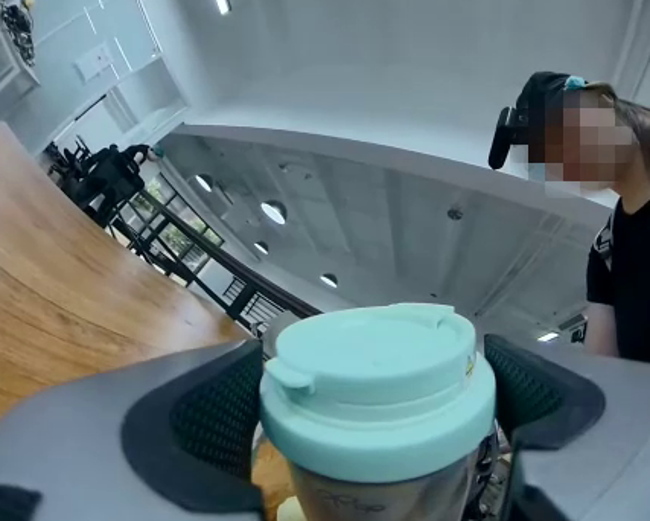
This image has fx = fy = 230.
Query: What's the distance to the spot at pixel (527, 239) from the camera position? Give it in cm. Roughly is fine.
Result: 270 cm
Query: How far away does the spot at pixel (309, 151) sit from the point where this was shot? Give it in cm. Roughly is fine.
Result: 200 cm
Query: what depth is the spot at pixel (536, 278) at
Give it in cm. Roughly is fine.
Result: 313 cm
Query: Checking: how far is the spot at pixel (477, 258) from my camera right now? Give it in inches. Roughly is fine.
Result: 157 in
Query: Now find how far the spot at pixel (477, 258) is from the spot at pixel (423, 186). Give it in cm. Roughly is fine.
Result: 196 cm
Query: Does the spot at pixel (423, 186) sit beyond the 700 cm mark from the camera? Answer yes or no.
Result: no
